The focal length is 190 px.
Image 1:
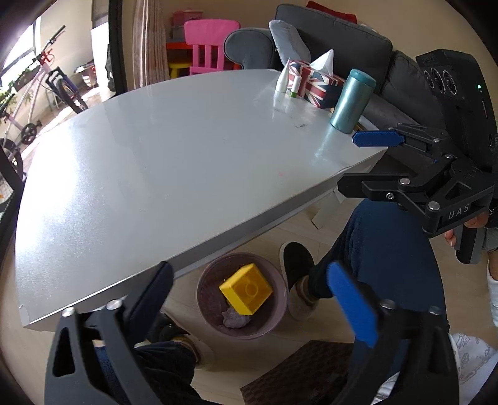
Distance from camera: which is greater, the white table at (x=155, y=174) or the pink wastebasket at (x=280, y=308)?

pink wastebasket

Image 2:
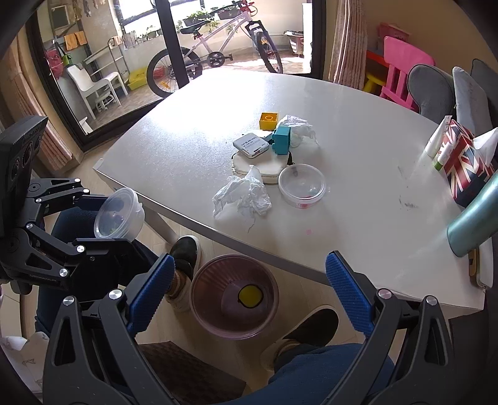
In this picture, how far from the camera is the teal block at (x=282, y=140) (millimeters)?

255

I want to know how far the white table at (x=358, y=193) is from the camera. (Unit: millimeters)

239

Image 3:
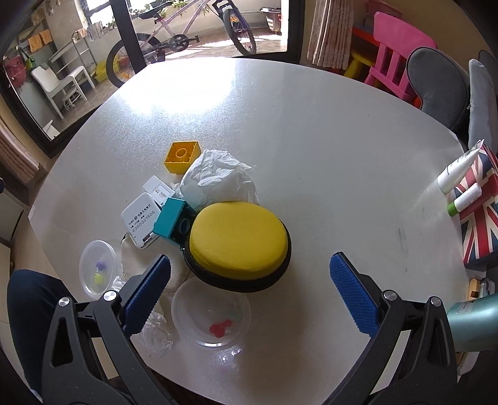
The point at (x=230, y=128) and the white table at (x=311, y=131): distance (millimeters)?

105

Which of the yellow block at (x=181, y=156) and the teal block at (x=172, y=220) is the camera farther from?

yellow block

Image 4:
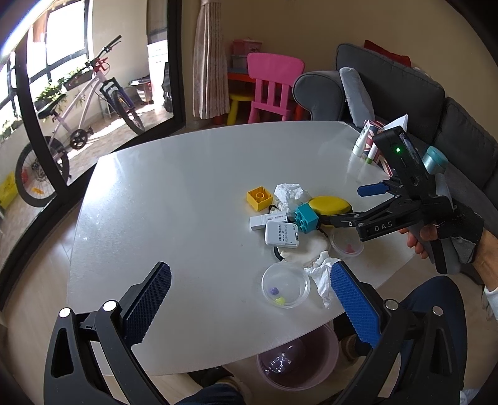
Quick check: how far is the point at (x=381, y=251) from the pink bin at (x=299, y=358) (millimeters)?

465

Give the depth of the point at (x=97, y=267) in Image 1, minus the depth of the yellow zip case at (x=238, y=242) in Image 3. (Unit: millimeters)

38

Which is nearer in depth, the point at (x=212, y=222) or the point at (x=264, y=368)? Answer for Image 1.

point at (x=212, y=222)

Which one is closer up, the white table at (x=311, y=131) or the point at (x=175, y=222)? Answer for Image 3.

point at (x=175, y=222)

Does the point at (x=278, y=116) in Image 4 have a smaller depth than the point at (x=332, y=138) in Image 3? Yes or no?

no

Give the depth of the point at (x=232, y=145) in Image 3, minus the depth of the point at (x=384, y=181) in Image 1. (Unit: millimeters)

120

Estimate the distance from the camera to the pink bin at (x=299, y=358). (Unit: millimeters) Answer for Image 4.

478

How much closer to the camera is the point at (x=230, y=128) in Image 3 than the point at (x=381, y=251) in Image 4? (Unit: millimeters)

43

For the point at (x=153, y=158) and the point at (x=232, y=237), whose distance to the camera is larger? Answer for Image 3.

point at (x=153, y=158)

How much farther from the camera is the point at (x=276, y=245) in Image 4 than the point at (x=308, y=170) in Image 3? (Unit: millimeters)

57

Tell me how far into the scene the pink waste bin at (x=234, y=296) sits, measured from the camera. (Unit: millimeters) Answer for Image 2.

565

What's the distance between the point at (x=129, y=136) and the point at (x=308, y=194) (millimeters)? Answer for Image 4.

1730

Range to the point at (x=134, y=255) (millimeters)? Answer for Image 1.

182

